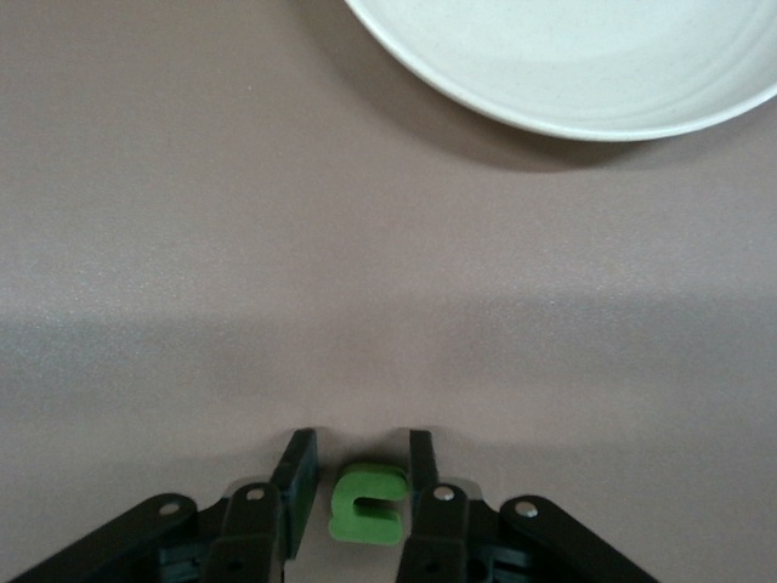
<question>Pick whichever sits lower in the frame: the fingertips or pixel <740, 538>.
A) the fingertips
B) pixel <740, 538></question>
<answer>B</answer>
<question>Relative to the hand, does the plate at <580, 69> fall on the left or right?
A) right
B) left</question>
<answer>A</answer>
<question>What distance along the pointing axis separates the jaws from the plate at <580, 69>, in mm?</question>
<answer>16 millimetres</answer>
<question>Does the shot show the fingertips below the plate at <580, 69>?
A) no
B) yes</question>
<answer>B</answer>
